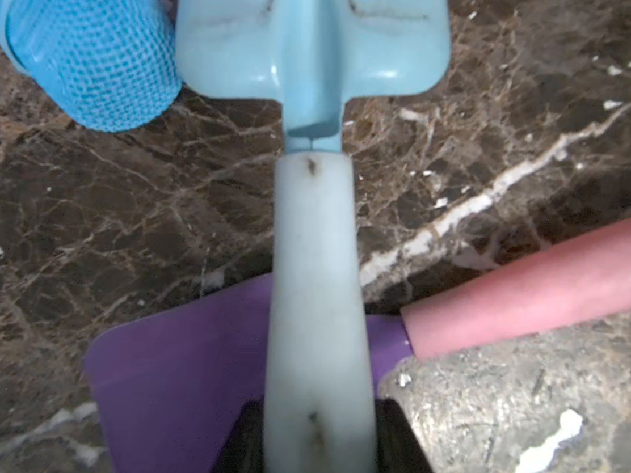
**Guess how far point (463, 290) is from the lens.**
128 mm

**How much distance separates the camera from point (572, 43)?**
143 mm

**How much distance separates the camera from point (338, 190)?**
79 mm

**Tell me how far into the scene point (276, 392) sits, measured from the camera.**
74 mm

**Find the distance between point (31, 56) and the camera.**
108 mm

